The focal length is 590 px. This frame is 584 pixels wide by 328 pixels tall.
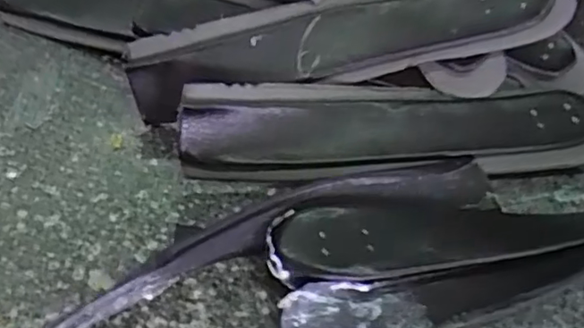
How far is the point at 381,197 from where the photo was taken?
0.653 ft

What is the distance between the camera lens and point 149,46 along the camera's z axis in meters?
0.220

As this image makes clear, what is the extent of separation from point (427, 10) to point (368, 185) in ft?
0.254

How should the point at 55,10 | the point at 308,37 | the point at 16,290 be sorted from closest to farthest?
the point at 16,290 < the point at 308,37 < the point at 55,10

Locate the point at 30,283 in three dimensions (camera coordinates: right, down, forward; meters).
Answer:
(-0.083, 0.038, 0.181)

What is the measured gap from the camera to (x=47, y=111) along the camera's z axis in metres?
0.233

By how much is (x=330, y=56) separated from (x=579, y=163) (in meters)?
0.104

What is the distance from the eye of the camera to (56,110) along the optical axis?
0.767ft

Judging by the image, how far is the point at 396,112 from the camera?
0.227 meters

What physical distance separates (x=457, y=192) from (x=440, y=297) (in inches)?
1.57

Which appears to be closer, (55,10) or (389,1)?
(389,1)

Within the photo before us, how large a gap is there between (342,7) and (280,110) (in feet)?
0.163

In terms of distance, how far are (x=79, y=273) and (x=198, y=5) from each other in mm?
117

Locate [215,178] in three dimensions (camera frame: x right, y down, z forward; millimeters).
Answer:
(-28, 5, 212)

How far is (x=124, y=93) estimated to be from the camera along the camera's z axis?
9.58 inches

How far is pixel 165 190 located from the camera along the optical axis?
0.212 m

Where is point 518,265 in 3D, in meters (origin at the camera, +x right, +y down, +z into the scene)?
(0.074, 0.034, 0.198)

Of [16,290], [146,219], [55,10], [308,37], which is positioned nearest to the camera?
[16,290]

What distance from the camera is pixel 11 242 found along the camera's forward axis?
19.0 cm

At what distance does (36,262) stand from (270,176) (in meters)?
0.086

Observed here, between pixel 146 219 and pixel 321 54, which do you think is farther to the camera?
pixel 321 54

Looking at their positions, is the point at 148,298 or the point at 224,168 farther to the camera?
the point at 224,168

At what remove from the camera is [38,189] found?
20.6 centimetres
